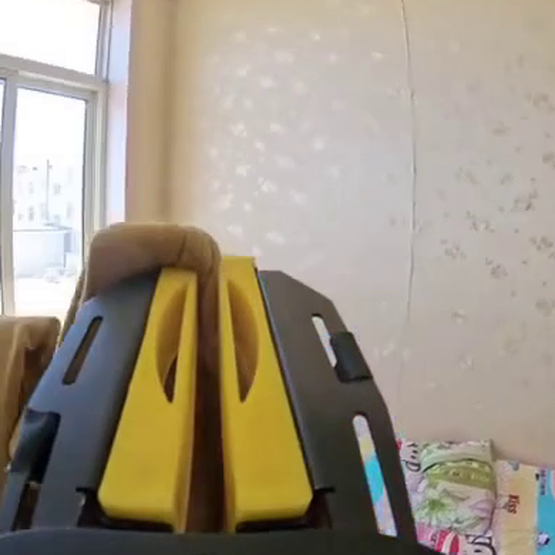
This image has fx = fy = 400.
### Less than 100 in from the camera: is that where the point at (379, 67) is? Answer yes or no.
Yes.

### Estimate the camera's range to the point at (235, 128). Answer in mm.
1841

